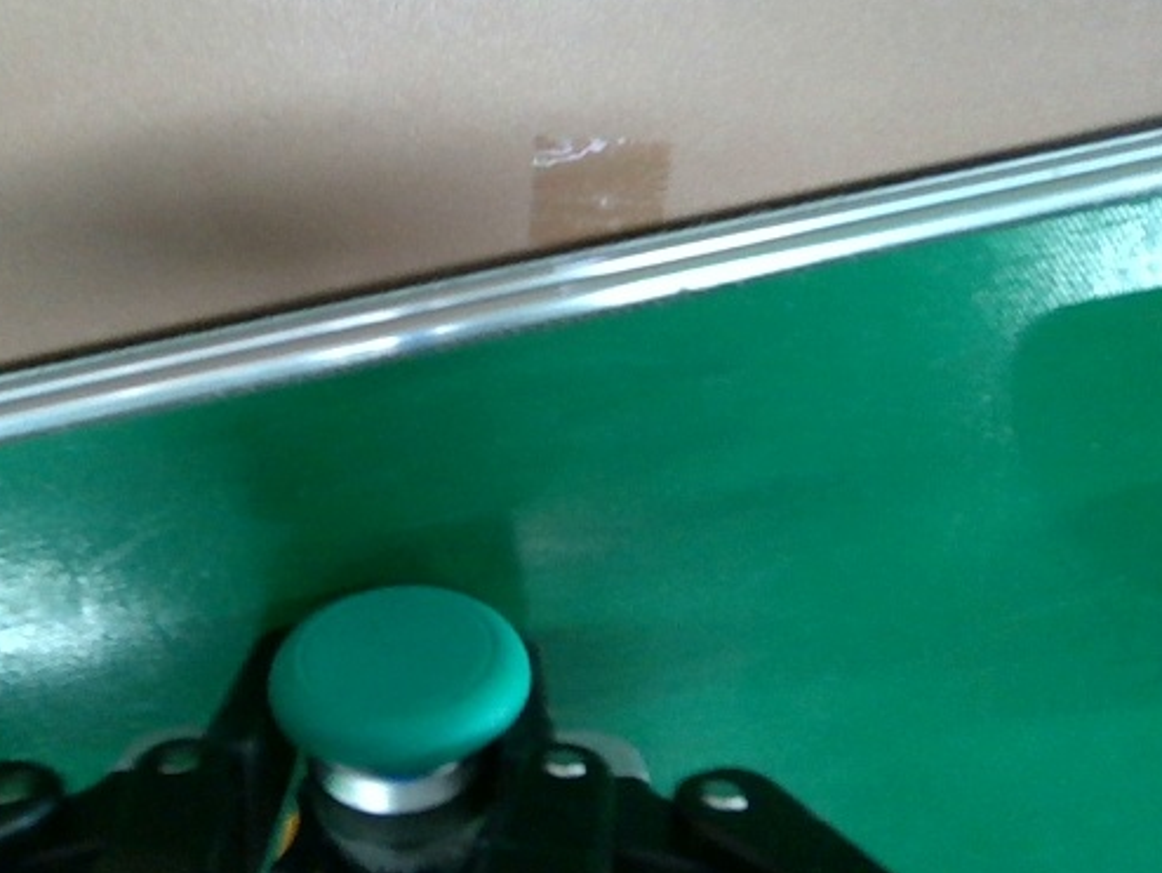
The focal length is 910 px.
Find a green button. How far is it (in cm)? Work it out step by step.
Pixel: (393, 683)
Edge pixels: (271, 681), (530, 681)
Apparent size = 530 − 271 = 259 px
Actual size ≈ 3.7 cm
Depth = focal length × actual size ÷ apparent size = 910 × 3.7 ÷ 259 = 13.0 cm
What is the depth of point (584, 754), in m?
0.117
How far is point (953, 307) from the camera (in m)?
0.137
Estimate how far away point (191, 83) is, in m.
0.182
